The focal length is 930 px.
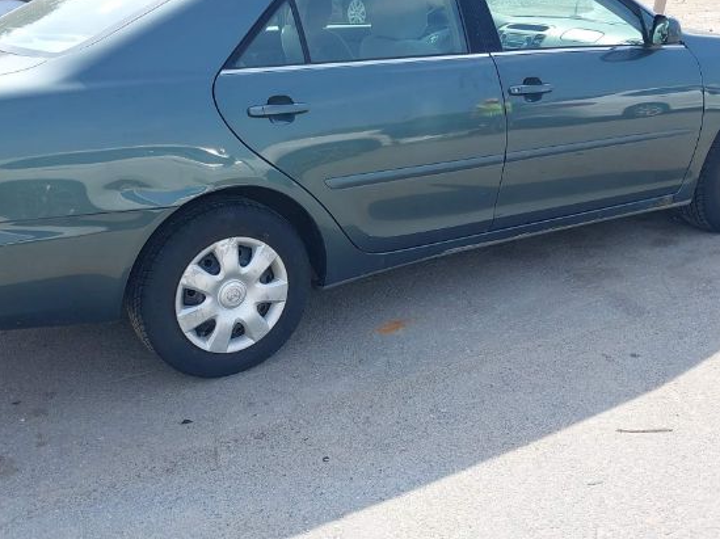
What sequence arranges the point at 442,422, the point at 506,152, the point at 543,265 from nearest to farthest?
the point at 442,422
the point at 506,152
the point at 543,265

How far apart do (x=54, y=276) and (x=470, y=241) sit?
1.85 meters

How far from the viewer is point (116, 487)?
2979 millimetres

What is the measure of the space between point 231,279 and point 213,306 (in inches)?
4.7

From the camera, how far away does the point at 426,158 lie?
381 cm

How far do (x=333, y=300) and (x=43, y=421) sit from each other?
151cm

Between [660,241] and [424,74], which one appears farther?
[660,241]

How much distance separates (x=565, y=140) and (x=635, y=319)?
848 mm

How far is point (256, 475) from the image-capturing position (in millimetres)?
3048

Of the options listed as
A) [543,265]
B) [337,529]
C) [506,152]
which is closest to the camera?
[337,529]

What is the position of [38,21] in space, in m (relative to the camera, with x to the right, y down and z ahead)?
(-1.36, -1.05, 3.81)

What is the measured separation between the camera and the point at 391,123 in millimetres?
3680

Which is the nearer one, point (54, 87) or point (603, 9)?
point (54, 87)

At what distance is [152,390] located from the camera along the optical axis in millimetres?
3567

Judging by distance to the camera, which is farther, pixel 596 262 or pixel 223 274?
pixel 596 262

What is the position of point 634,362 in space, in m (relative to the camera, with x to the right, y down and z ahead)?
(1.09, 0.37, 3.76)

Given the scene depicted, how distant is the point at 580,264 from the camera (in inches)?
188

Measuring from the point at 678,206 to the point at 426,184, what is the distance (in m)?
1.78

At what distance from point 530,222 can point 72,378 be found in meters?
2.13

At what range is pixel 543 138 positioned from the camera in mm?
4135

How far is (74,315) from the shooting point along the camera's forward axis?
3.26 metres

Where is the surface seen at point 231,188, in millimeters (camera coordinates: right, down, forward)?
(-474, -300, 3391)

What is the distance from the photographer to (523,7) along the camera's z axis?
4.41 metres
